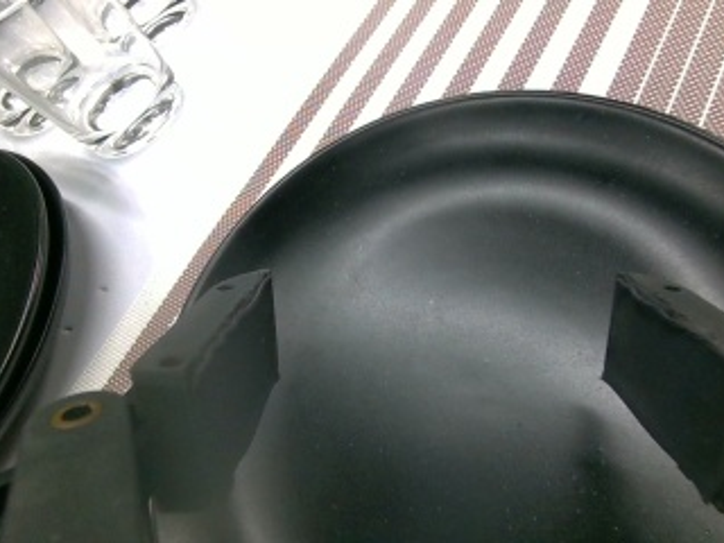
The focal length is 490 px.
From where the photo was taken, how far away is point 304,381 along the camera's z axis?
0.174 meters

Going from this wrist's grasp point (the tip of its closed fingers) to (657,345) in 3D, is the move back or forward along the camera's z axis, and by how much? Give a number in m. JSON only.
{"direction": "back", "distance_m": 0.030}

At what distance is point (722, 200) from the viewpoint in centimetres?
14.1

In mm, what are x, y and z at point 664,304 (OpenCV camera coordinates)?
(52, 6, 81)

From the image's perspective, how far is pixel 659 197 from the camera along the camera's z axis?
153mm

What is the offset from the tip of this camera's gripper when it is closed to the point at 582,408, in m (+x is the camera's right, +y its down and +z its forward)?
(0.048, 0.034, 0.030)

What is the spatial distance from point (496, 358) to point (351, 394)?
0.050 m

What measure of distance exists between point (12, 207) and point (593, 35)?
27.6 centimetres

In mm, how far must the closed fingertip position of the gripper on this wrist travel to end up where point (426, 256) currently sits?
70

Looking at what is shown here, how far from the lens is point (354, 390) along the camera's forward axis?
16.7 cm

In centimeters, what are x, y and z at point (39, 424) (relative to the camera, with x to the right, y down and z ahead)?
(-4.0, 1.9, 6.4)

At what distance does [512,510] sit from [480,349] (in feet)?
0.158

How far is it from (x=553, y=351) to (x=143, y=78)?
266mm

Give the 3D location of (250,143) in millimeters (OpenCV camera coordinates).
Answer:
(-55, -64, 249)

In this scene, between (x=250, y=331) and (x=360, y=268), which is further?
(x=360, y=268)

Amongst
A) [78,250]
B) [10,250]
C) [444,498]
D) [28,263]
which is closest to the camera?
[444,498]

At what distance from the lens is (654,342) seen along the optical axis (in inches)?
3.23

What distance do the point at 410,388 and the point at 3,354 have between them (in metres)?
0.151

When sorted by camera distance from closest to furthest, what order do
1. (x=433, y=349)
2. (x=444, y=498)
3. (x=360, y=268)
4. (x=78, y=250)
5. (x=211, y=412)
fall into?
(x=211, y=412) < (x=444, y=498) < (x=433, y=349) < (x=360, y=268) < (x=78, y=250)

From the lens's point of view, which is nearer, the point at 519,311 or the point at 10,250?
the point at 519,311

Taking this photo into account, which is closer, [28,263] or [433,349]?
[433,349]

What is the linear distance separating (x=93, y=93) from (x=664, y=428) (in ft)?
1.057

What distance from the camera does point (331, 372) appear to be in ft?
0.565

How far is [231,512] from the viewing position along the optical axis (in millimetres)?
155

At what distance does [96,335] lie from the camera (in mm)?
225

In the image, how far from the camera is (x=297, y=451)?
163 mm

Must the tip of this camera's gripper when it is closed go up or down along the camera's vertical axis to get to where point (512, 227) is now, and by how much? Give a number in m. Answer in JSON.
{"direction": "up", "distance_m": 0.022}
